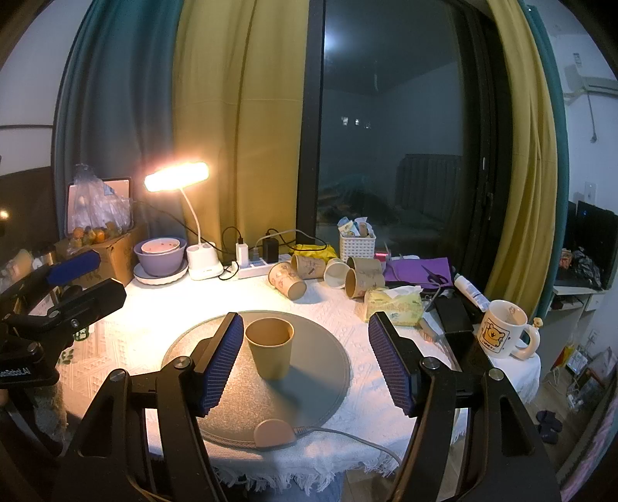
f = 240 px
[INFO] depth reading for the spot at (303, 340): 42 cm.
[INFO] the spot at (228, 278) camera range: 64 cm.
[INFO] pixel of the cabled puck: (272, 433)
